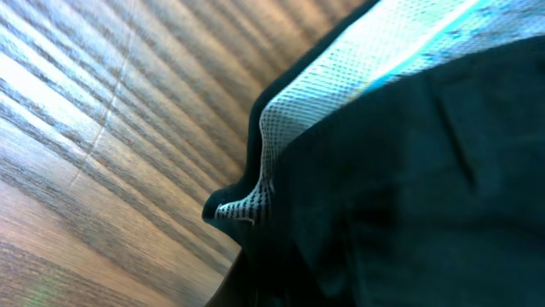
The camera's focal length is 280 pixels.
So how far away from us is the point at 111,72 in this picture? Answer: roughly 3.2 inches
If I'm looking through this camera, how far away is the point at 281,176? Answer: roughly 4.1 inches
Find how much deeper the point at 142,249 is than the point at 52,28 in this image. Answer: roughly 1.4 inches
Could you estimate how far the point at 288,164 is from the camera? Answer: roughly 4.0 inches
